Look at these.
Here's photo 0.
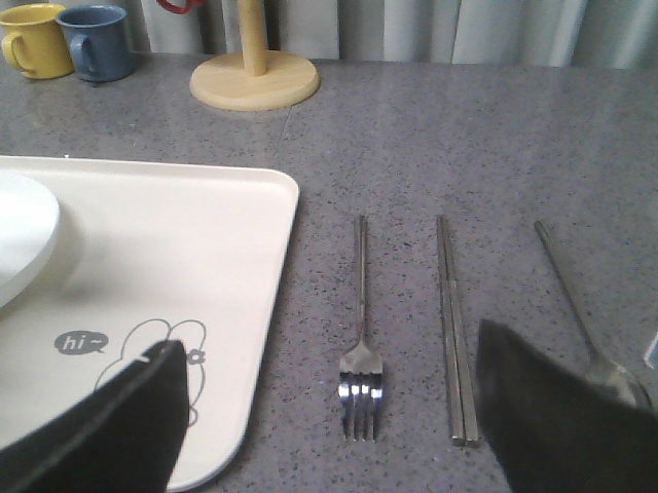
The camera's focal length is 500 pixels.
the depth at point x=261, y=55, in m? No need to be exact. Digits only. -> 0.57
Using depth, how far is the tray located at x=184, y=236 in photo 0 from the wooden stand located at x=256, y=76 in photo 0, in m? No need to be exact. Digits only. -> 0.27
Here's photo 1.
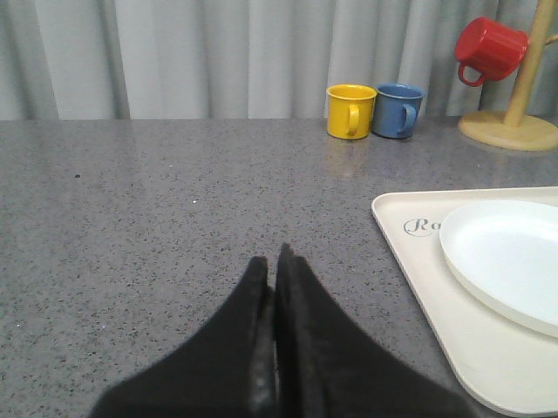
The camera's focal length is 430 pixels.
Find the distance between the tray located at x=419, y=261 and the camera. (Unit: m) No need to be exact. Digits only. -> 0.40
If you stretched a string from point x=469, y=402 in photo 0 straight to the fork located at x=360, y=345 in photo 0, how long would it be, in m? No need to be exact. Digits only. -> 0.07
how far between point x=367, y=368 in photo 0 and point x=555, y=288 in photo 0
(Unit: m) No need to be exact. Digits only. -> 0.15
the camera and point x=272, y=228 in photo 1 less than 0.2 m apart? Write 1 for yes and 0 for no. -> 0
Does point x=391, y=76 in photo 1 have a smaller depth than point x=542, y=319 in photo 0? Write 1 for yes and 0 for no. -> 0
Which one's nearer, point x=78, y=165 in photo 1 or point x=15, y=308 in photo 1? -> point x=15, y=308 in photo 1
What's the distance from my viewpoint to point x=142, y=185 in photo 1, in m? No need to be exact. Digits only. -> 0.53
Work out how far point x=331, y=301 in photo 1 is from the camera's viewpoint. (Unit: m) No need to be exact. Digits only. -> 0.09
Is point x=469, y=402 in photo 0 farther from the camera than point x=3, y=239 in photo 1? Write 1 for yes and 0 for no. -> 0
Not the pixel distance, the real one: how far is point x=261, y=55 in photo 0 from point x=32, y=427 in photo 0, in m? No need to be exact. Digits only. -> 0.44
